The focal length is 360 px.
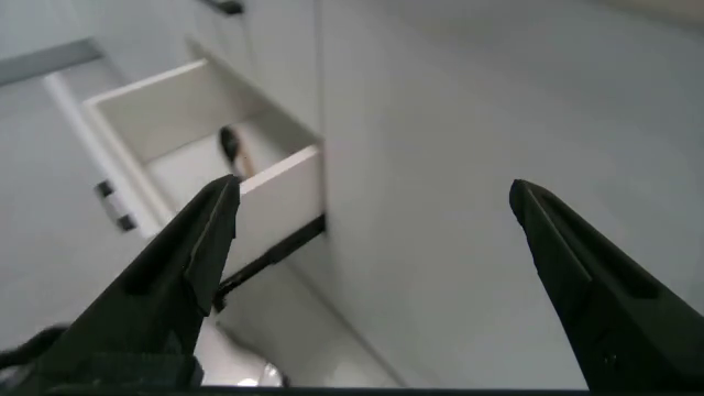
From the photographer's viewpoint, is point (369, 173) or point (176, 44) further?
point (176, 44)

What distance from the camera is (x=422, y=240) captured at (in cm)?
40.1

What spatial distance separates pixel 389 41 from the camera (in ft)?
0.958

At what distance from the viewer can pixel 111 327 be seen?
0.217 feet

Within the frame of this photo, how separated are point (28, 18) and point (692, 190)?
1.941 metres

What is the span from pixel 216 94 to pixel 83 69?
1325mm

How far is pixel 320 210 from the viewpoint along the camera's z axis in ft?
1.836

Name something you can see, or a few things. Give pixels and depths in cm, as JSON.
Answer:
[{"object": "spoon", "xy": [229, 143], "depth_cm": 66.3}, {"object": "open drawer", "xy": [165, 105], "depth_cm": 61.6}]

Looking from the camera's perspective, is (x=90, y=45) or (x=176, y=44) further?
(x=90, y=45)

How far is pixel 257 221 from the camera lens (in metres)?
0.481

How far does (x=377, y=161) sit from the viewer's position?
386 mm

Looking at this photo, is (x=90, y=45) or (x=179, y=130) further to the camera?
(x=90, y=45)

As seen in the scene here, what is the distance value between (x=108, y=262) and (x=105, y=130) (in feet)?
1.915

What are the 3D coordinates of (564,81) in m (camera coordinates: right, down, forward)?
(0.128, -0.068, 0.212)

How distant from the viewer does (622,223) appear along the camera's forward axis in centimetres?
23.4

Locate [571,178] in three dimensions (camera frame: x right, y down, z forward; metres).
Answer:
(0.150, -0.012, 0.242)

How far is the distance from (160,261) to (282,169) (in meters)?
0.376

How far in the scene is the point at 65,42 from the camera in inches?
57.64
